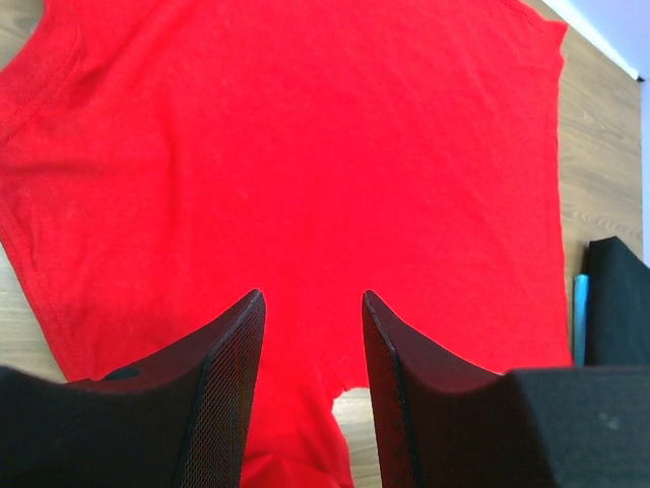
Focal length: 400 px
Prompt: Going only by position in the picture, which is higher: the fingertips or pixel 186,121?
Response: Pixel 186,121.

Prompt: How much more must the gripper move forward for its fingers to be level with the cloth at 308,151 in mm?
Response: 199 millimetres.

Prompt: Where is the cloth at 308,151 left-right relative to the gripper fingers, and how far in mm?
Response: 10 millimetres left.

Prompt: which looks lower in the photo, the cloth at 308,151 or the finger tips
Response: The finger tips.

